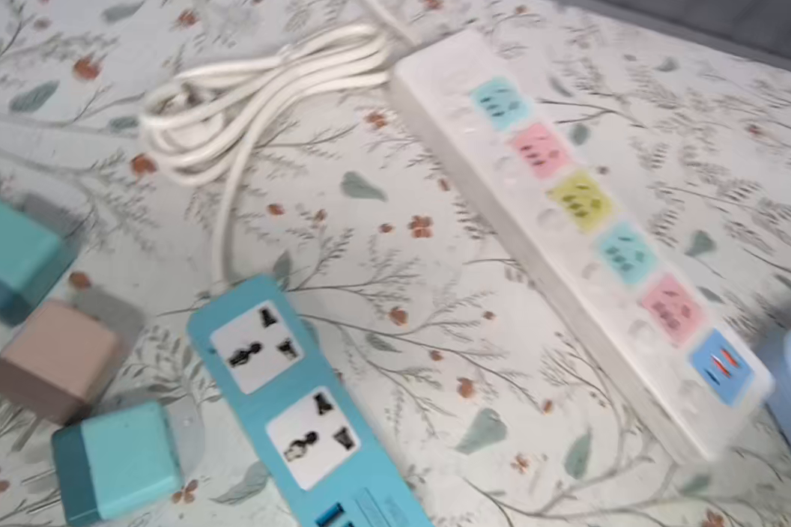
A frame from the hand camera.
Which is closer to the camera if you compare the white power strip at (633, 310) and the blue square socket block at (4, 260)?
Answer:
blue square socket block
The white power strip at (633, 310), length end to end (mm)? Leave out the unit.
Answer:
298
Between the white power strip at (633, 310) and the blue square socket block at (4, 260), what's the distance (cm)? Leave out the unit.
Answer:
33.9
